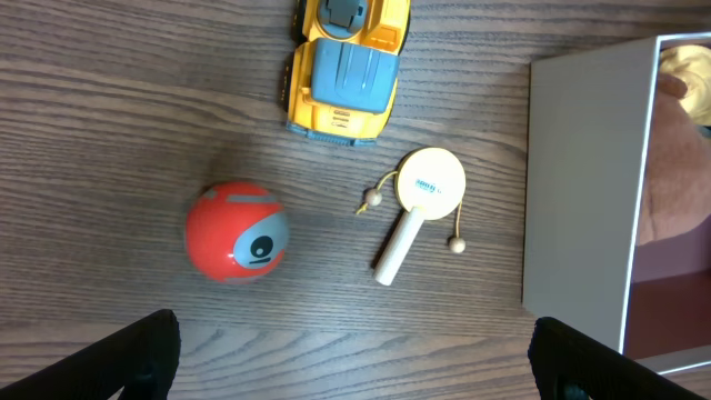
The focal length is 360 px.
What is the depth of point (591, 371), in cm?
7.1
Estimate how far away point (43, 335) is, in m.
0.234
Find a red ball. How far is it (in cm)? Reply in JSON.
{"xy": [236, 226], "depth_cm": 18.5}
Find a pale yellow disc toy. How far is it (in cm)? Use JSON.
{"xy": [430, 181], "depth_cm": 24.8}
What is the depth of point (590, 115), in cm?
20.5
